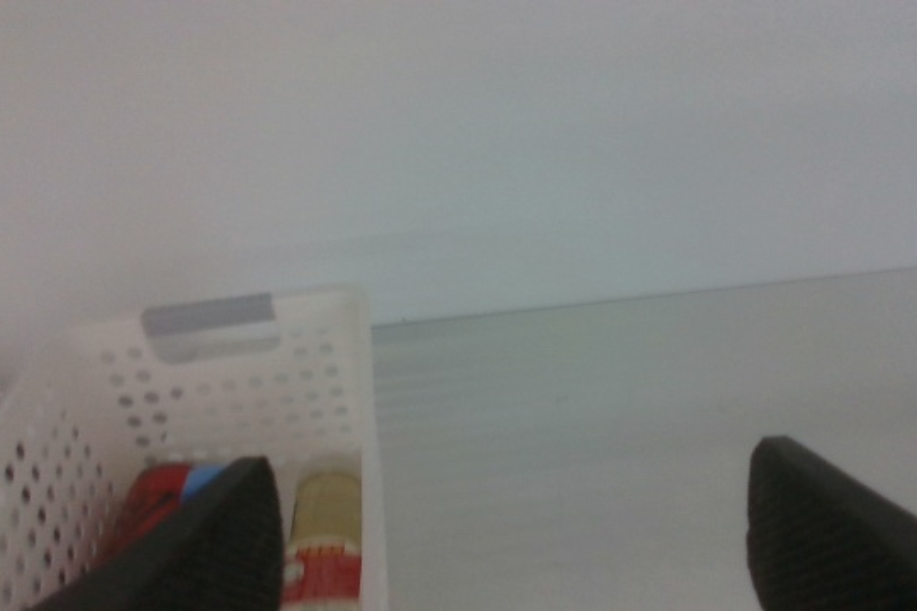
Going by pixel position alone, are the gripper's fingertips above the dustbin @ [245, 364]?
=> No.
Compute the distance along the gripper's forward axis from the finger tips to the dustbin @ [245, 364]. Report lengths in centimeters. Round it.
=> 31cm more.
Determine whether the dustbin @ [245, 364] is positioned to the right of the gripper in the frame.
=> no
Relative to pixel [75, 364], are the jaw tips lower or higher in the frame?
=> In the frame, the jaw tips appear lower than pixel [75, 364].
